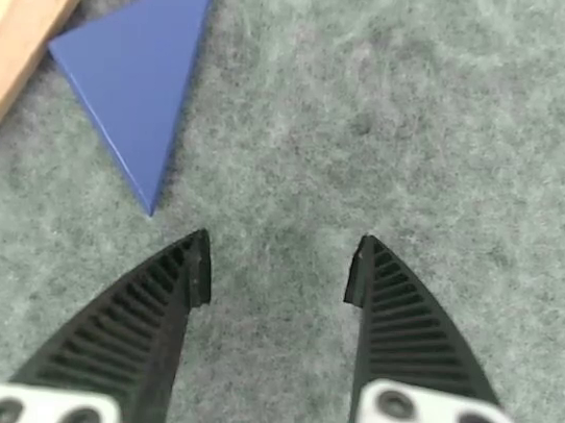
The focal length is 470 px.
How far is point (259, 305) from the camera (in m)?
0.133
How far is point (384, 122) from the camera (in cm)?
14.0
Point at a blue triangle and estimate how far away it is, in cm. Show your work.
Location: (127, 63)
Edges: (53, 55), (186, 90)
Size in the image = √((186 − 53)² + (90 − 55)²) = 138 px
Actual size ≈ 3.2 cm
Distance = focal length × actual size ÷ size in the image = 470 × 3.2 ÷ 138 = 10.9 cm
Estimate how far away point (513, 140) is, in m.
0.150
